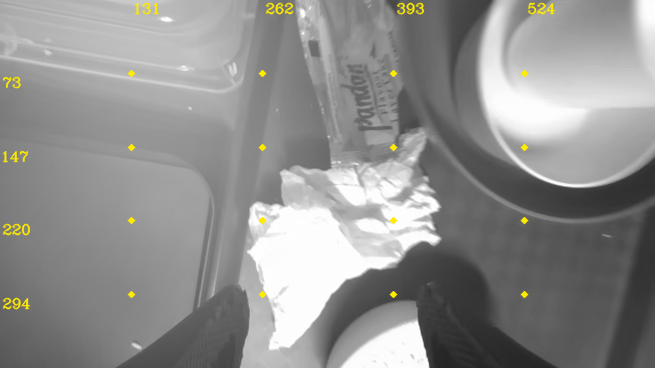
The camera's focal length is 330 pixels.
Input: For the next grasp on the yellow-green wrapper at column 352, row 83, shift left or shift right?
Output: Right.
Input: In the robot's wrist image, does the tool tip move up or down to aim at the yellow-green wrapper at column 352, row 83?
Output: Up.
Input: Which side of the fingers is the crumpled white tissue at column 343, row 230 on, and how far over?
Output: 0.007 m to the right.
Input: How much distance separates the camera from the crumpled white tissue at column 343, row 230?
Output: Approximately 0.172 m.
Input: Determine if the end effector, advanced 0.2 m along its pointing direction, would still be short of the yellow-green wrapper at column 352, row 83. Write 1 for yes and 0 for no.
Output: 0
